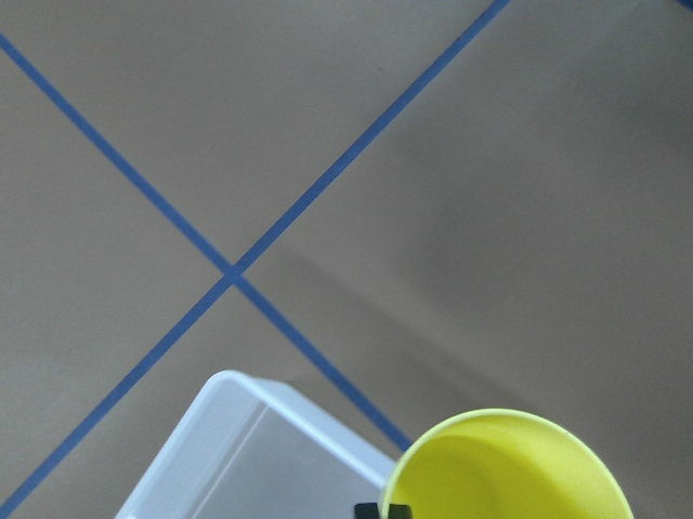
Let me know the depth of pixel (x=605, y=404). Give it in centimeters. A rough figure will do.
34 centimeters.
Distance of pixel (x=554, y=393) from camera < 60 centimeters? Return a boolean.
True
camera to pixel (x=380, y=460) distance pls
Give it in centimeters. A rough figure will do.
35 centimeters.
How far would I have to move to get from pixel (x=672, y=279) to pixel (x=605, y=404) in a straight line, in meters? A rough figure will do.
0.10 meters.
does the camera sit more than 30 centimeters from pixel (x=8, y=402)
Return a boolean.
True
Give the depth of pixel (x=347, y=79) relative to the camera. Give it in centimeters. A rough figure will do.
41 centimeters.
